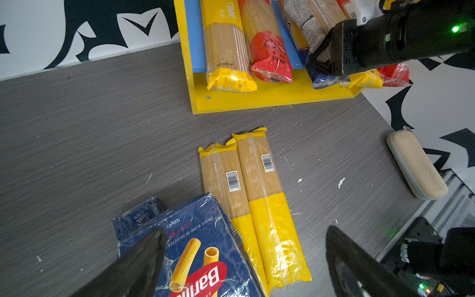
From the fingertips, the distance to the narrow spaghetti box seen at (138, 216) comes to 276 millimetres.
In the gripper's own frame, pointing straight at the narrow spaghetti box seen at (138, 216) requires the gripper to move down.
